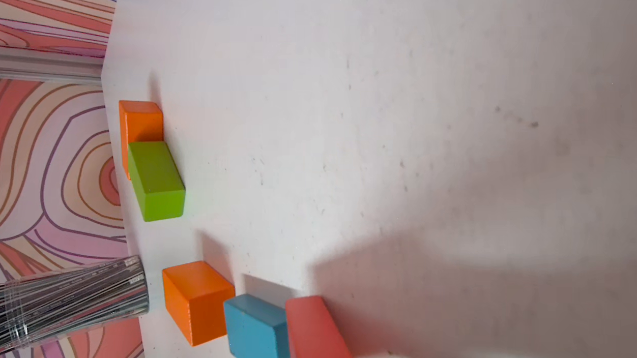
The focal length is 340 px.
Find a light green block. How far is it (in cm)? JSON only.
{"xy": [158, 188], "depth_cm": 26.6}
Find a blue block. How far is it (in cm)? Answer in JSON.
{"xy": [254, 320], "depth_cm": 16.3}
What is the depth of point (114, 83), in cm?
48.8
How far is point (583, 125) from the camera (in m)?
0.06
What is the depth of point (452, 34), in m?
0.08
